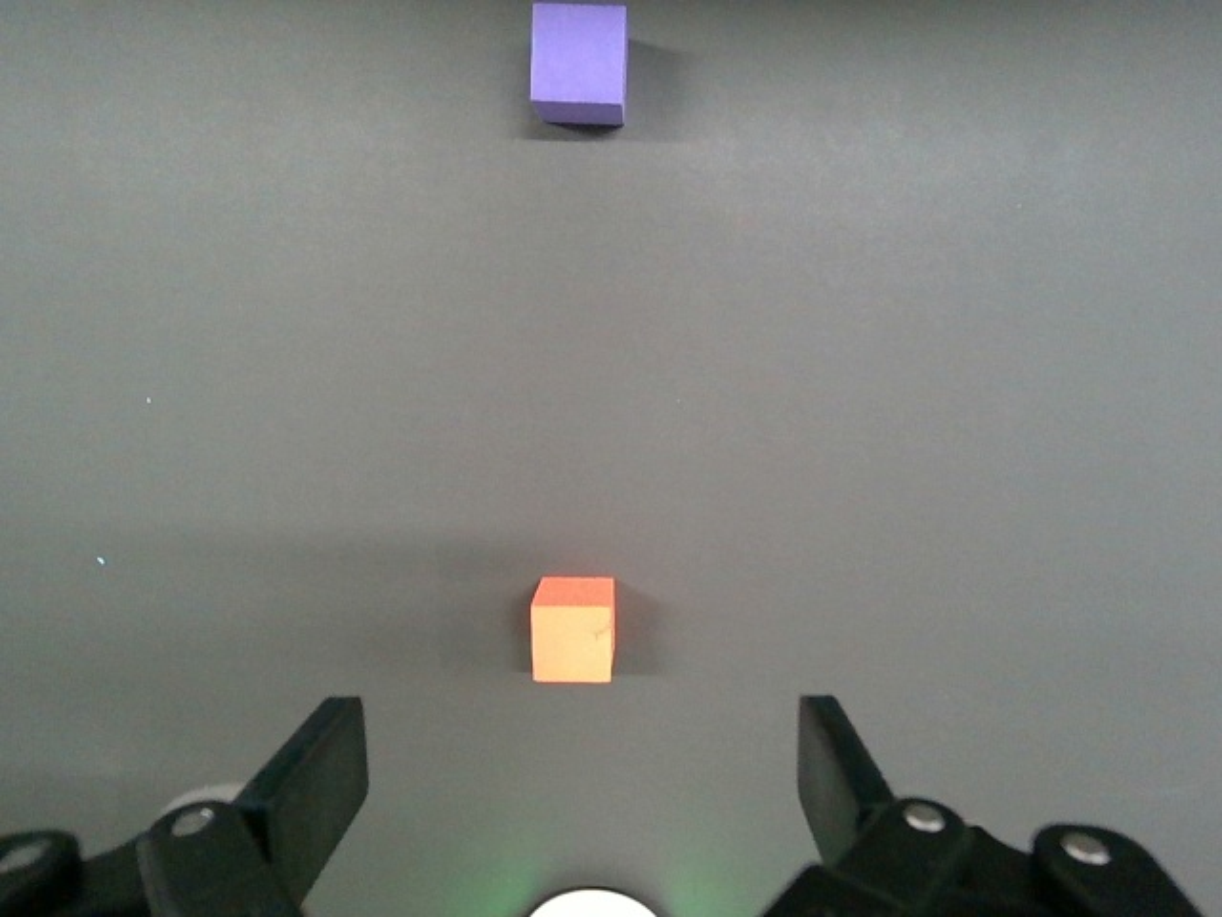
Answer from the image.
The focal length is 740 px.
Question: In the robot's view, is the orange block at pixel (573, 631) narrower than 20 cm?
[1] Yes
[2] No
Answer: [1]

Question: From what you can see on screen, is the orange block at pixel (573, 631) up or down from the purple block at pixel (577, 62)?
[1] down
[2] up
Answer: [1]

